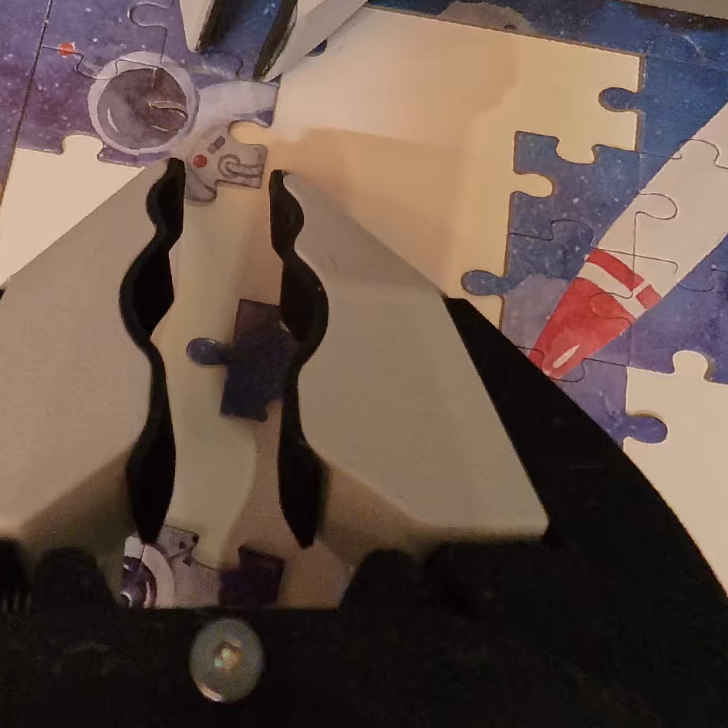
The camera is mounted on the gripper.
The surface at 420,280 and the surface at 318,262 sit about 16 mm from each other.
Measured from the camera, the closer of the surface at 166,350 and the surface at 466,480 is the surface at 466,480.
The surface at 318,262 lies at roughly 101 mm from the camera.
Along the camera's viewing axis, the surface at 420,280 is 102 mm out.
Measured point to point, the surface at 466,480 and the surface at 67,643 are 43 mm apart.
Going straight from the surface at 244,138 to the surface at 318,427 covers 99 mm.
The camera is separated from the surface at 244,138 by 149 mm.
